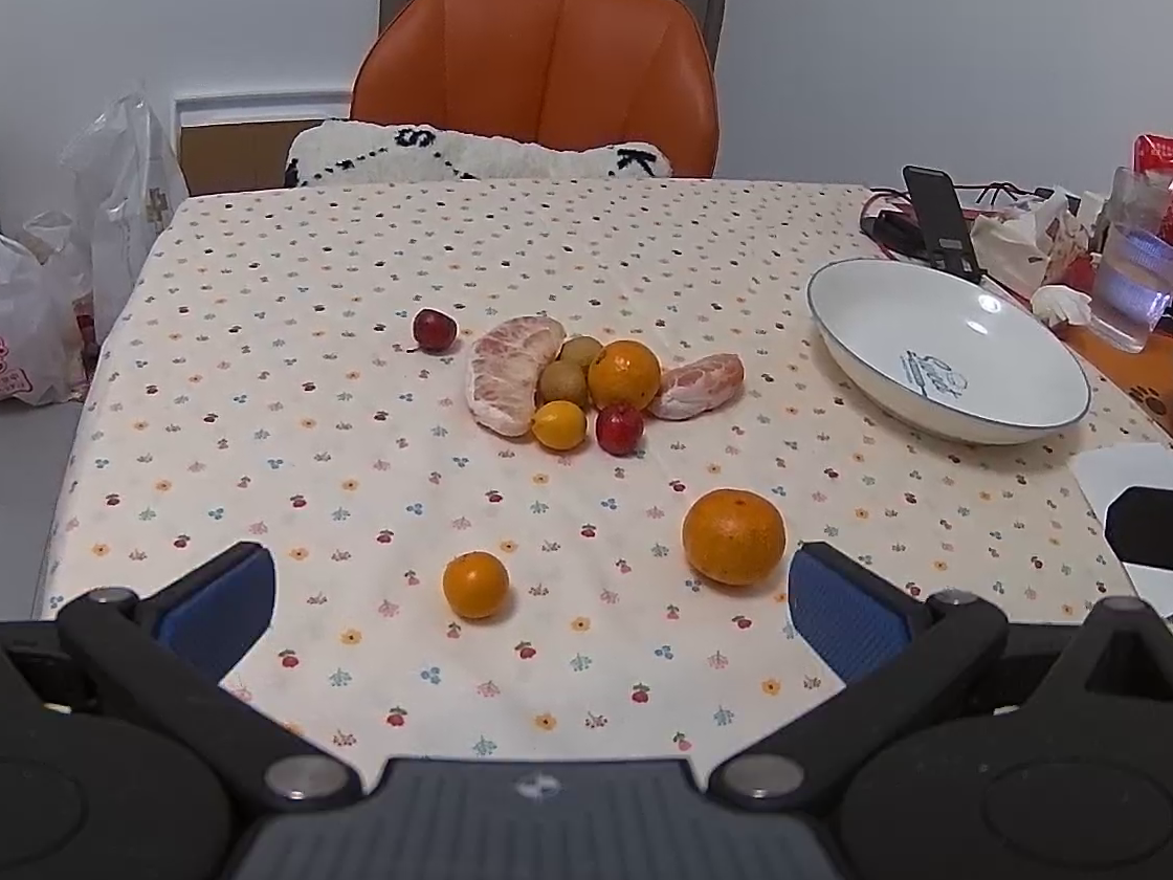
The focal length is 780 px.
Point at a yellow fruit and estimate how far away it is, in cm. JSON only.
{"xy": [560, 425], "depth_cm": 37.4}
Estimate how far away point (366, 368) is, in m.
0.425
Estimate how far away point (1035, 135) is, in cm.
103.4
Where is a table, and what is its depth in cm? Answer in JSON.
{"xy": [293, 291], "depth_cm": 48.7}
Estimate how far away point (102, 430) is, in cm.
35.4
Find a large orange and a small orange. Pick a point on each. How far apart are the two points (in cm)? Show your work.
Large orange: at (733, 535), depth ≈ 30.0 cm
Small orange: at (476, 584), depth ≈ 28.3 cm
Offset across the image ≈ 10.2 cm
Depth offset = 30.0 - 28.3 = 1.7 cm
Distance = √(offset across the image² + depth offset²) = √(10.2² + 1.7²) = 10.3 cm
